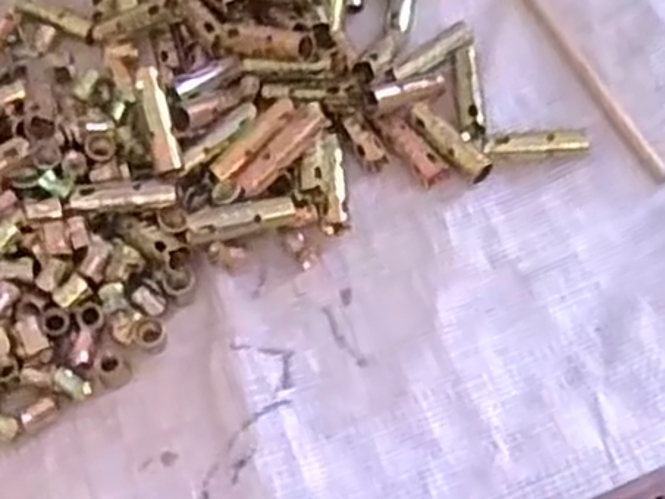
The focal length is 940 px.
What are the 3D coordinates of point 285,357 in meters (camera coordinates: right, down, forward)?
(-0.017, 0.039, 0.344)

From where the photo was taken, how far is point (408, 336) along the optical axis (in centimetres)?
34.9

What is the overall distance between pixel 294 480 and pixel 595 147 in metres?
0.177

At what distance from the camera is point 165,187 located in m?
0.351

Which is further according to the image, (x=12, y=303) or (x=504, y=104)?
(x=504, y=104)

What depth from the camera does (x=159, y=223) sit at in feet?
1.167

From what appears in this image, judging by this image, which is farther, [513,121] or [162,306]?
[513,121]

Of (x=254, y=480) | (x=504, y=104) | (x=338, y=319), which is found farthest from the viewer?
(x=504, y=104)

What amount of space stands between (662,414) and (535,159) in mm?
112

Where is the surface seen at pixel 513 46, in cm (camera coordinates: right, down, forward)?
(7.7, -8.7, 40.3)

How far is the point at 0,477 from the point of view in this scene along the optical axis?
32.3 cm

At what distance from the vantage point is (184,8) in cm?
39.6

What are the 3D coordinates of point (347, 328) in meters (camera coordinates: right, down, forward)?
(0.005, 0.029, 0.351)

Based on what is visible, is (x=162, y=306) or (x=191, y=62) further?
(x=191, y=62)

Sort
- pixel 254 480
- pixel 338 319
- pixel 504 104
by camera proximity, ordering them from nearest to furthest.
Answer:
1. pixel 254 480
2. pixel 338 319
3. pixel 504 104

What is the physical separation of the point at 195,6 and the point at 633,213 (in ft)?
0.648

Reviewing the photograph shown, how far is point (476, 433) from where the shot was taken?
329 millimetres

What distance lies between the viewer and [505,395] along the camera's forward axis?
1.098ft

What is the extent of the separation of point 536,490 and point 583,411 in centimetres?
3.3

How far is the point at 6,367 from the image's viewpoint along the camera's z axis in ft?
1.088

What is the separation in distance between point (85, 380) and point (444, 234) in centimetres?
14.6

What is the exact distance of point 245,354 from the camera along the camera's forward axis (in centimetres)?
34.1

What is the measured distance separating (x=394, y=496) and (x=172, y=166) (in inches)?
5.63
